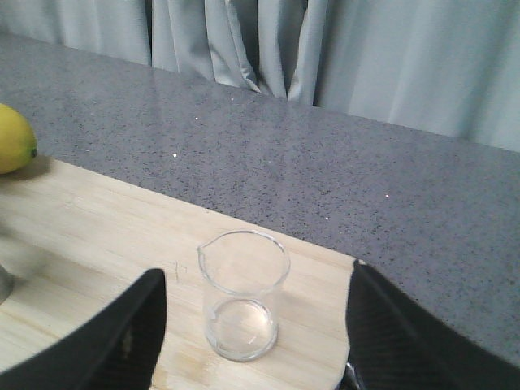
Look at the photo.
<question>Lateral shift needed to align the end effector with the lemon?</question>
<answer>7.7 inches left</answer>
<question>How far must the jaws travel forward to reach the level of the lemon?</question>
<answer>8.7 inches</answer>
